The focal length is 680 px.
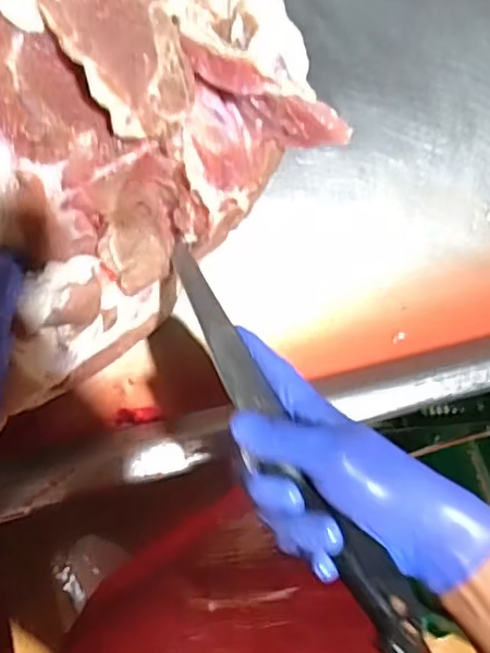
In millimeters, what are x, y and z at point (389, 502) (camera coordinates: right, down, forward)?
(77, 95, 359)

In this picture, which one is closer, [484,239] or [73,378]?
[73,378]

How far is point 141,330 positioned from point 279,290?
13.7cm

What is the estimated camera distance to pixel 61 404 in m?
0.597

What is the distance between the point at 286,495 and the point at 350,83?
1.330 ft

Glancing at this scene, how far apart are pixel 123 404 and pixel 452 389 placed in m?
0.274

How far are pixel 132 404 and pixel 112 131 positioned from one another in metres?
0.220

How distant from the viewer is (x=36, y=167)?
41.8cm

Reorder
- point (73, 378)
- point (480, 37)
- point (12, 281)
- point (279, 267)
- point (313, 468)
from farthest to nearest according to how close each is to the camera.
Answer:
point (480, 37) → point (279, 267) → point (73, 378) → point (12, 281) → point (313, 468)

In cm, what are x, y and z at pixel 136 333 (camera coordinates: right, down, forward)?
(-8.1, 0.6, 51.0)

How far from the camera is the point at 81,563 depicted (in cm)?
125.7

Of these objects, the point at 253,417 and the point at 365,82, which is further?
the point at 365,82

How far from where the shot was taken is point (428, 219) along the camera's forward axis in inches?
24.38

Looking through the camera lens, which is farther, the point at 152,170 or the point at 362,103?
the point at 362,103

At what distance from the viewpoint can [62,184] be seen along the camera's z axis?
42.4 centimetres

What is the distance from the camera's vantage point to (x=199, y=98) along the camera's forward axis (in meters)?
0.490

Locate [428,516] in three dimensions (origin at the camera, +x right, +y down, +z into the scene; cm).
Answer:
(9.9, 10.3, 36.2)

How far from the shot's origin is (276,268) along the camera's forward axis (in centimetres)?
58.8

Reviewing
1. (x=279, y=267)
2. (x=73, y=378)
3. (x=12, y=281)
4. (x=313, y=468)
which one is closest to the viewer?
(x=313, y=468)

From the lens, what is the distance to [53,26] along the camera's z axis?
0.410 m

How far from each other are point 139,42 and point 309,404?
0.238 meters

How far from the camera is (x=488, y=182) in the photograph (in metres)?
0.639

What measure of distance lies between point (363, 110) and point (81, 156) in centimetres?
29.8
